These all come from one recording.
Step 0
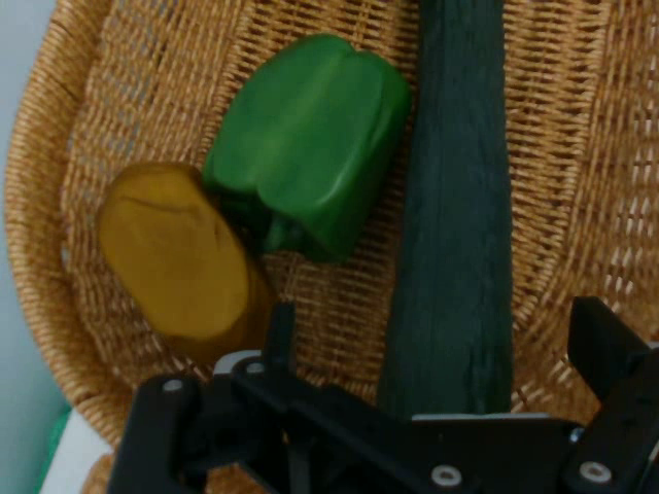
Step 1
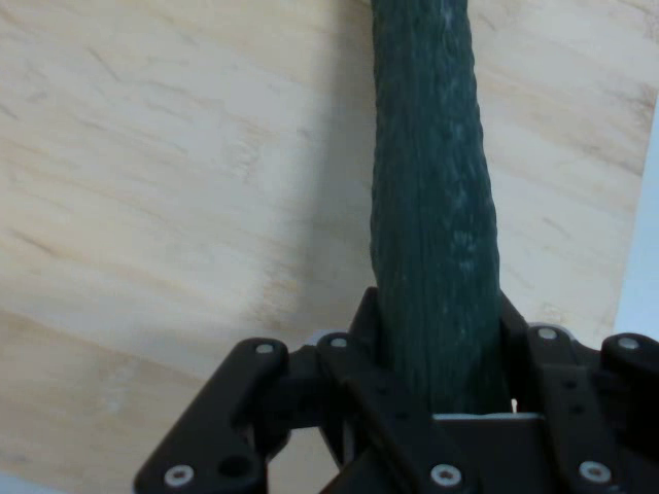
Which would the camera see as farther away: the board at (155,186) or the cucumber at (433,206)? The board
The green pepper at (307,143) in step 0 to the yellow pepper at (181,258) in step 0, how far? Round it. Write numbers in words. Six centimetres
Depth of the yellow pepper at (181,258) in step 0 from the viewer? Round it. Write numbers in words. Twenty-three centimetres
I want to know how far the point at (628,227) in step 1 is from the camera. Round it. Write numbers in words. Twenty-five centimetres
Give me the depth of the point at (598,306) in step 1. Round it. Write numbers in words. Twenty-four centimetres
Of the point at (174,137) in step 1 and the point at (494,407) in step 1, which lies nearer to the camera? The point at (494,407) in step 1
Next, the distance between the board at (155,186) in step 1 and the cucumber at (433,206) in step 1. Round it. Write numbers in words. Eleven centimetres
